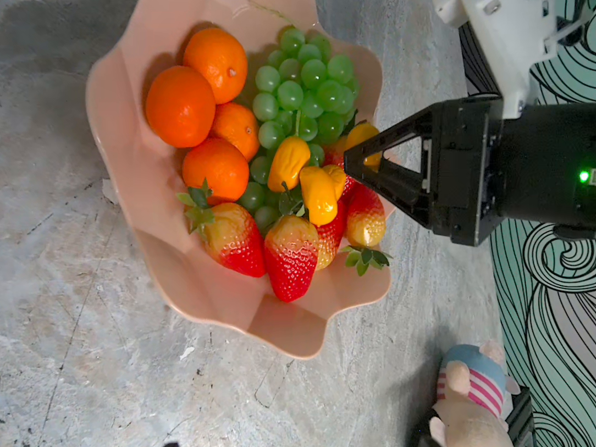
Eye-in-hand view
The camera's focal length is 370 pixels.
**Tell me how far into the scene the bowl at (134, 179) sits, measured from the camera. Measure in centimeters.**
around 20.3 centimeters

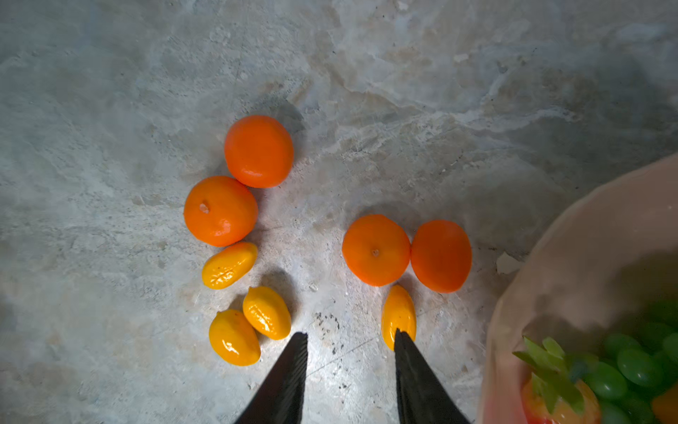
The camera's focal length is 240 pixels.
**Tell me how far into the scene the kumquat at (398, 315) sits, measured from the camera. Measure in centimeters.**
around 15.3 centimeters

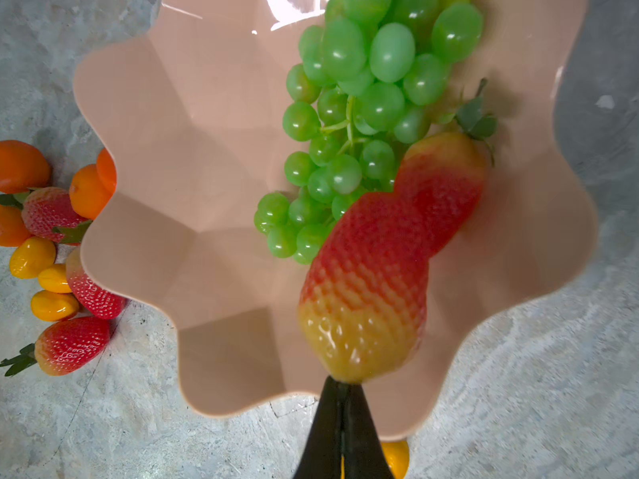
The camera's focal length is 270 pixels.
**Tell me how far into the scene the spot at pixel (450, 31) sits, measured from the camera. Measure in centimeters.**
around 9.8 centimeters

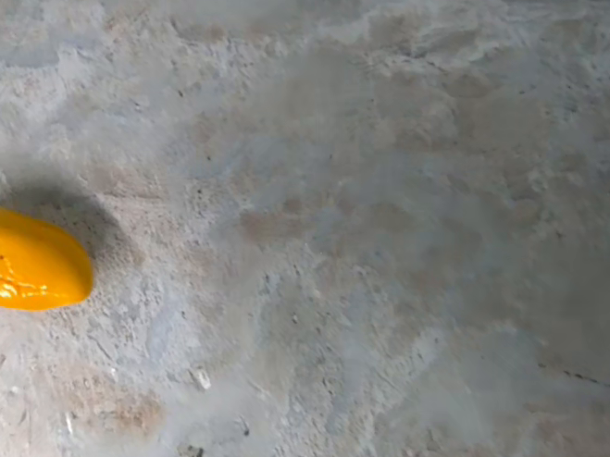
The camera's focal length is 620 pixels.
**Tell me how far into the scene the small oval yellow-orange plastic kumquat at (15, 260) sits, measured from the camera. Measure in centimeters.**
around 13.8 centimeters

